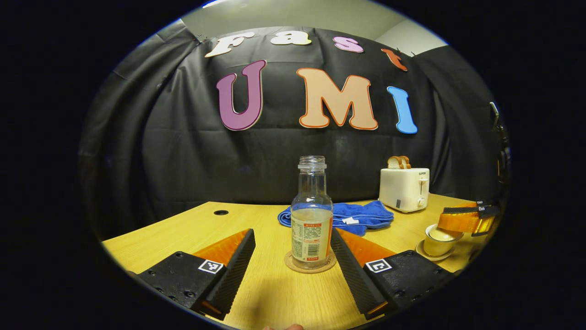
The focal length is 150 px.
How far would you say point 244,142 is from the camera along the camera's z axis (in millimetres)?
530

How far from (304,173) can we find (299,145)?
34.0cm

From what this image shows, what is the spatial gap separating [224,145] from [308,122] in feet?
1.12

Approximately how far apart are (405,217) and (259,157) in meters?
0.56

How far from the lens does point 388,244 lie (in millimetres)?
213

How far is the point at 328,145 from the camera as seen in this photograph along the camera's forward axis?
52.5 cm

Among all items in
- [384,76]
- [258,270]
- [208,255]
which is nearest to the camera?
[208,255]

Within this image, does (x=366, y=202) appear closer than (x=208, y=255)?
No

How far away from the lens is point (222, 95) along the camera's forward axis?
51.8 cm

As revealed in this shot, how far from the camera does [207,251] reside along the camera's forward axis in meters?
0.09

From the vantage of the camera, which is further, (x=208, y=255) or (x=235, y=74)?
(x=235, y=74)

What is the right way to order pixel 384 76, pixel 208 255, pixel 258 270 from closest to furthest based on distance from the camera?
1. pixel 208 255
2. pixel 258 270
3. pixel 384 76

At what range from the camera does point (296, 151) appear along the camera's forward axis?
0.52 metres

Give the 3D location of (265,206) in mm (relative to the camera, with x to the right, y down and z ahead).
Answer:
(-104, 169, 543)

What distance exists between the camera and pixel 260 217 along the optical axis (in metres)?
0.43

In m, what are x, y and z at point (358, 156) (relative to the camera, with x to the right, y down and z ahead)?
(0.261, -0.055, 0.532)

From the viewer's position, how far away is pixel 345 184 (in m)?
0.55

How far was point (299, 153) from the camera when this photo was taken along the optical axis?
52.5cm

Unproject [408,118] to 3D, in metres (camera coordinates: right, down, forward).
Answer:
(0.564, -0.276, 0.507)

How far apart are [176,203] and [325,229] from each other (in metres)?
0.74

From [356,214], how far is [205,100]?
2.607 ft

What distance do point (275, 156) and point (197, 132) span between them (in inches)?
15.08

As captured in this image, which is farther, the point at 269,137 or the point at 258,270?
the point at 269,137
